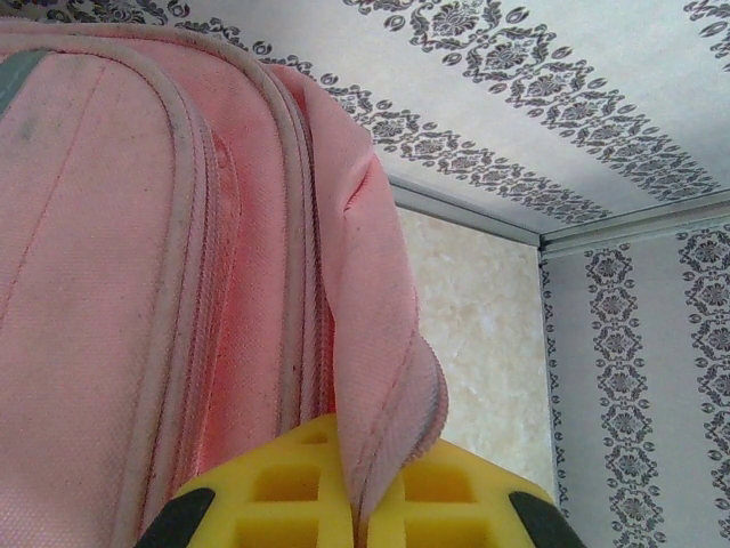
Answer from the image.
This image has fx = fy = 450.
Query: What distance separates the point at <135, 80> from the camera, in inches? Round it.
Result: The camera is 6 in from the point at <135, 80>.
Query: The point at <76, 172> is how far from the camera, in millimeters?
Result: 138 mm from the camera.
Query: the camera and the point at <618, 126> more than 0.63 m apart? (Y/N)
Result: N
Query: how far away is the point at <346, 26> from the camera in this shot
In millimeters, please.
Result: That's 306 mm.
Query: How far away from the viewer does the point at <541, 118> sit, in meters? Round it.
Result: Around 0.42 m.
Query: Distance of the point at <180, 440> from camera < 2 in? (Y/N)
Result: N
